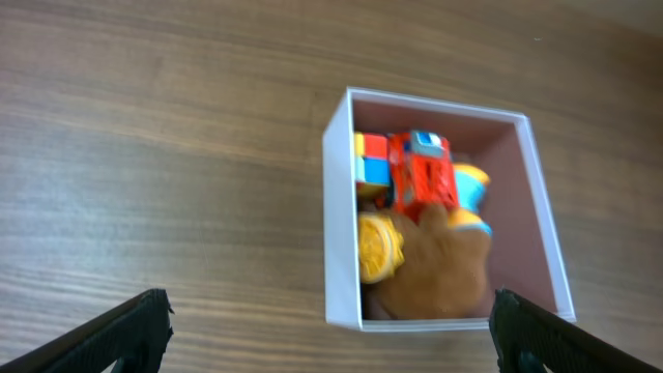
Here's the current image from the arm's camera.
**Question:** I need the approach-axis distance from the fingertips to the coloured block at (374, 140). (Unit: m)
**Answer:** 0.240

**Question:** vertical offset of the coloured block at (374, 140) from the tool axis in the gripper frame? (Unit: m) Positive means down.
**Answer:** 0.030

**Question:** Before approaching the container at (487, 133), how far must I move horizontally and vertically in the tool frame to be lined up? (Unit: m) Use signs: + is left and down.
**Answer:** -0.164, 0.032

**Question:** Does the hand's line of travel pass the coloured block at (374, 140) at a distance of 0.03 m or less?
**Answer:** No.

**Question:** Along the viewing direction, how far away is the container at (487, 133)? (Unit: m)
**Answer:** 0.355

